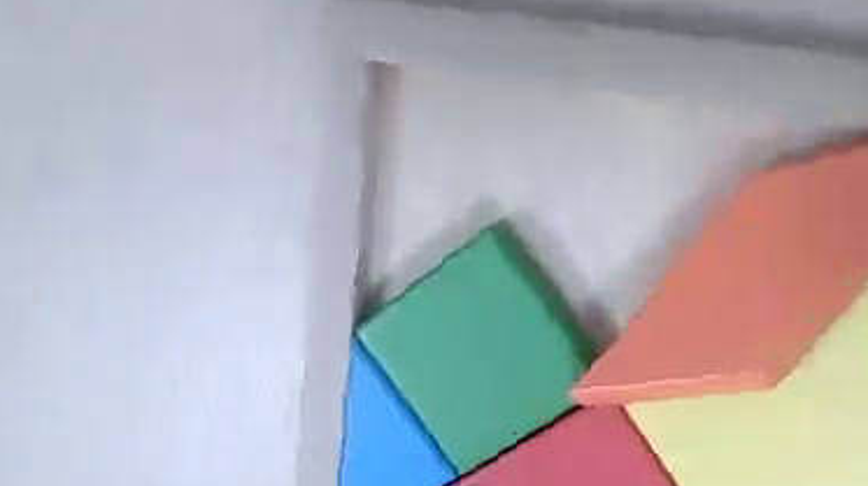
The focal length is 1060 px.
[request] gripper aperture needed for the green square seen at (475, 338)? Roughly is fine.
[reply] approximately 4 cm
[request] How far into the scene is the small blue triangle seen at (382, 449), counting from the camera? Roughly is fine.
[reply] approximately 21 cm
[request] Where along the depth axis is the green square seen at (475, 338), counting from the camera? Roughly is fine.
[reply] approximately 20 cm
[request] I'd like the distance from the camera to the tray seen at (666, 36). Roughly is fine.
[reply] approximately 18 cm
